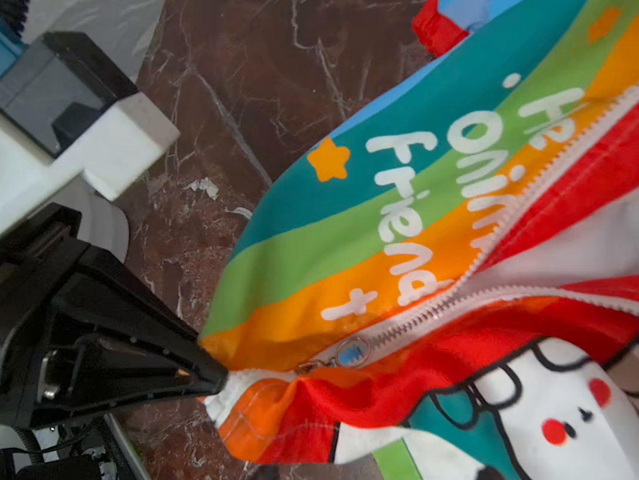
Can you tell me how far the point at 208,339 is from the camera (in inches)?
8.05

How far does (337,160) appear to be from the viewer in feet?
0.672

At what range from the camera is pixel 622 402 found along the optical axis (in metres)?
0.134

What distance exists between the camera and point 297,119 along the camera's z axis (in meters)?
0.330

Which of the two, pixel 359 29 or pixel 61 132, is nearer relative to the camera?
pixel 61 132

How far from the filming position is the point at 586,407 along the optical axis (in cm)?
14.4

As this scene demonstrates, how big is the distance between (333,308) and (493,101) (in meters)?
0.126

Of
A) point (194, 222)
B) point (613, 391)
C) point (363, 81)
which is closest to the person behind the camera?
point (613, 391)

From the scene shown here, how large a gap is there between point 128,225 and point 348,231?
0.351 m

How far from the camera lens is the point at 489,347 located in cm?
16.9

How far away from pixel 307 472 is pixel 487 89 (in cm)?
24.0

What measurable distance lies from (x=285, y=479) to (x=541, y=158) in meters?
0.246

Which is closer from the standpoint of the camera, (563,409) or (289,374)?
(563,409)

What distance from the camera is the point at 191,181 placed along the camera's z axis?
0.412m

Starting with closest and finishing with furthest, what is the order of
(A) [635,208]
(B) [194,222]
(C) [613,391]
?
(C) [613,391], (A) [635,208], (B) [194,222]

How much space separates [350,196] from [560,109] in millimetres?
106

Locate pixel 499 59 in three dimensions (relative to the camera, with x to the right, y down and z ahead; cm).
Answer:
(8.3, -7.7, 17.6)

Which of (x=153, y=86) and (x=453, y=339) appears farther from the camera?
(x=153, y=86)

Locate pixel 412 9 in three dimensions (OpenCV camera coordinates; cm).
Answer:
(6.6, -14.9, 27.5)

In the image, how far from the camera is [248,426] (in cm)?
19.3

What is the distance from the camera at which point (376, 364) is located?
0.671 ft

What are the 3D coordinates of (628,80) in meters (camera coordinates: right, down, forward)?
(0.136, -0.066, 0.161)

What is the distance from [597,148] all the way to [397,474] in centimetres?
18.9
